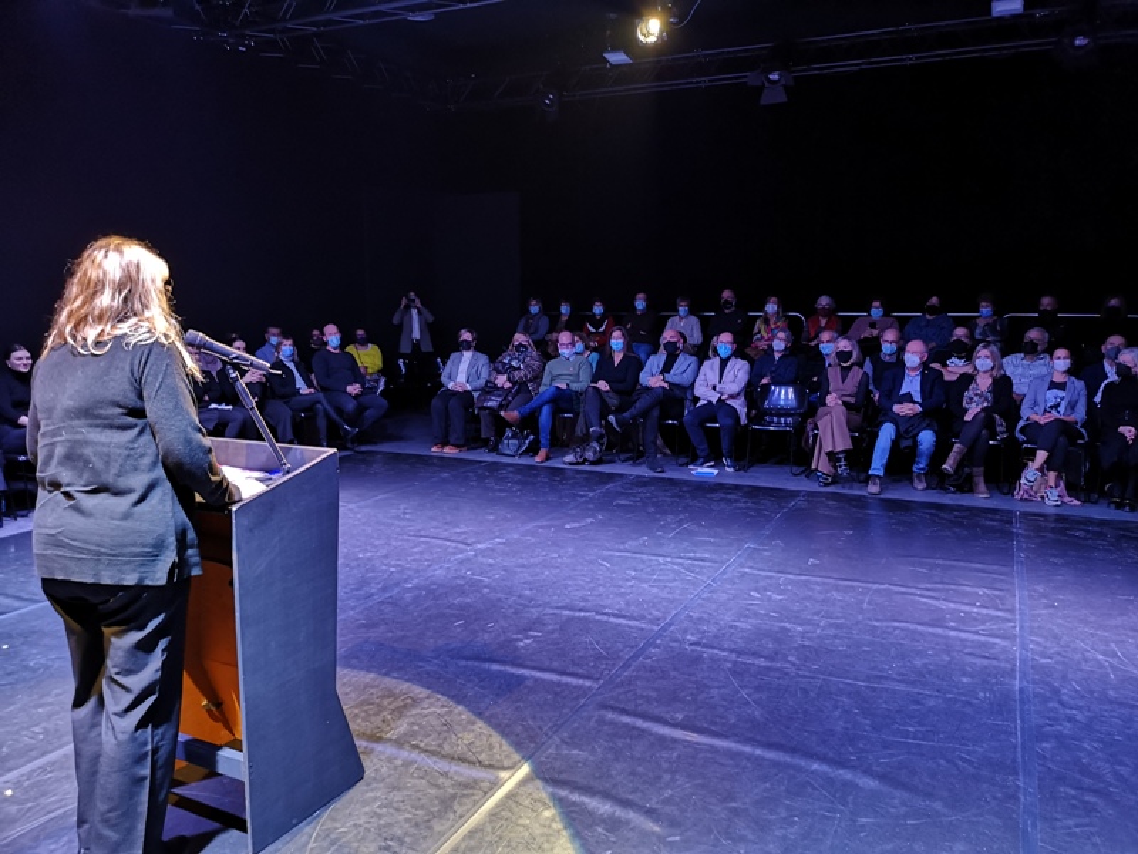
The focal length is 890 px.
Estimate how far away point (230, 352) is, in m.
2.11
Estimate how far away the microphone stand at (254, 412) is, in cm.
225.6
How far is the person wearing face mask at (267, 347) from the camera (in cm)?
923.4
